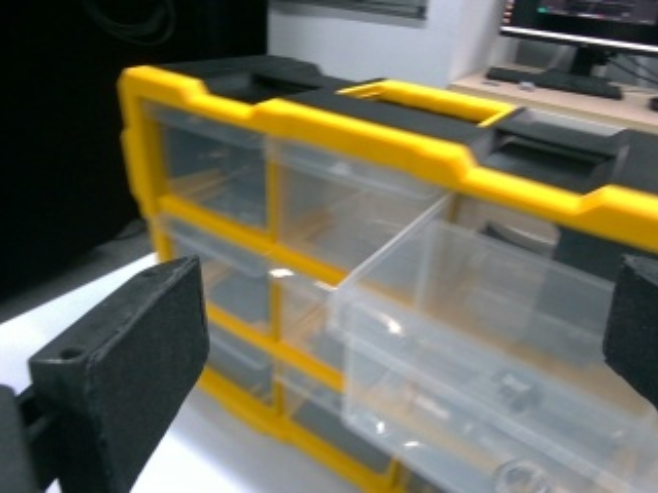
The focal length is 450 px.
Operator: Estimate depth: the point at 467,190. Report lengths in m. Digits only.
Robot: 0.210
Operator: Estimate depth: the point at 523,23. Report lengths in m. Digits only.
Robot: 1.463
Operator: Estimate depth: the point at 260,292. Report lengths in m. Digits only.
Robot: 0.358
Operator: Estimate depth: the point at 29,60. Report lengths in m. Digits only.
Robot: 1.195
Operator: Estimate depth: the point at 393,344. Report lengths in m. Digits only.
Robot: 0.147
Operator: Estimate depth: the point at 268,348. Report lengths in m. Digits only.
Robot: 0.373
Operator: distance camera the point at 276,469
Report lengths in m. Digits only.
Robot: 0.402
